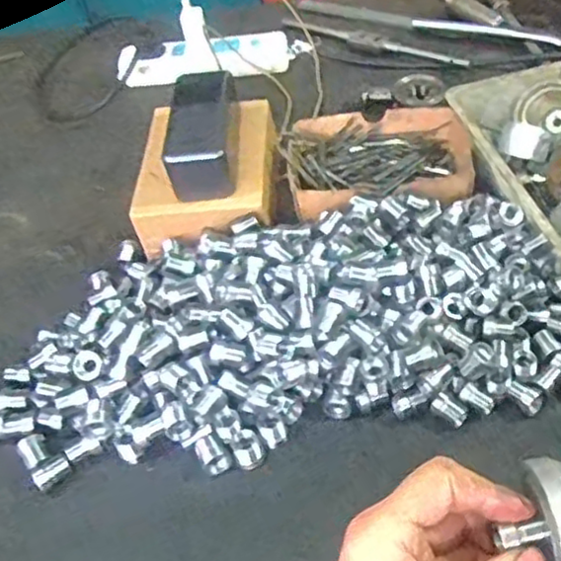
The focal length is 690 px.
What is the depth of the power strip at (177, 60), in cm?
85.6
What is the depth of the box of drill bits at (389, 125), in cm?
67.5
